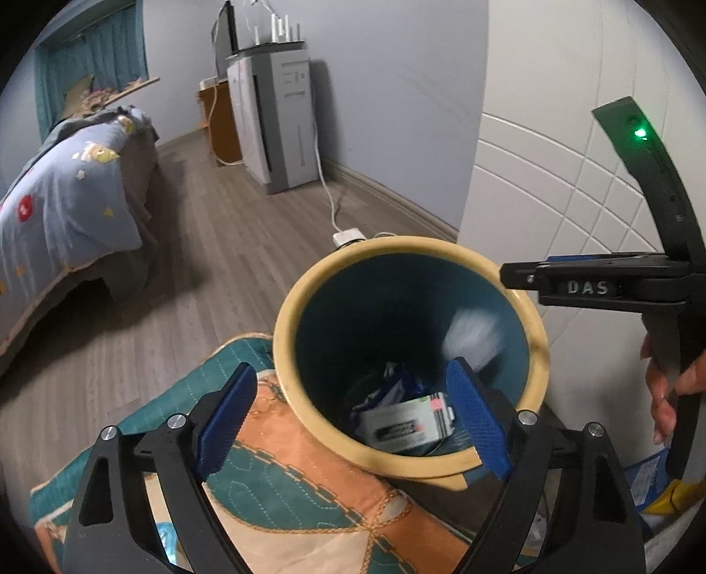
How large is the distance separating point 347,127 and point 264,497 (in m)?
1.00

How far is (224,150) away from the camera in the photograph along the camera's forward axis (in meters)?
1.27

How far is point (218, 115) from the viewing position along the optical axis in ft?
3.65

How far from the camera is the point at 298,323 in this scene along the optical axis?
25.1 centimetres

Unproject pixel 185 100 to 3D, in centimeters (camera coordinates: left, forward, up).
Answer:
(179.7, 193.4, 202.9)

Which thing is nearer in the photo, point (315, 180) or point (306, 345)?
point (306, 345)

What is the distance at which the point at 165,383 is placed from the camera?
45.9 cm

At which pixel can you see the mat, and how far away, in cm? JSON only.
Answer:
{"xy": [283, 477], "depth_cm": 16.6}

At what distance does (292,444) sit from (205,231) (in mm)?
880

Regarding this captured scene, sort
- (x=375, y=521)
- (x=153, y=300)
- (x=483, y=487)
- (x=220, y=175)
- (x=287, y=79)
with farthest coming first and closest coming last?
(x=220, y=175) → (x=287, y=79) → (x=153, y=300) → (x=483, y=487) → (x=375, y=521)

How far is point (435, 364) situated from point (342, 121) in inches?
33.65

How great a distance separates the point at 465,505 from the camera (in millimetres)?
303

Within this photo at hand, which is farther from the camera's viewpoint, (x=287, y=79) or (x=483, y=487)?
(x=287, y=79)

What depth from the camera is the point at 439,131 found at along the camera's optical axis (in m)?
0.55

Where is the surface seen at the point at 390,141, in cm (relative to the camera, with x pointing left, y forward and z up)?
(-10.6, 70.4, 44.0)

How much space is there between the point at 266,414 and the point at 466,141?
62.2 centimetres

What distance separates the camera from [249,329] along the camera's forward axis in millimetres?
559

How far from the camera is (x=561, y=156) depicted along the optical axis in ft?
0.77
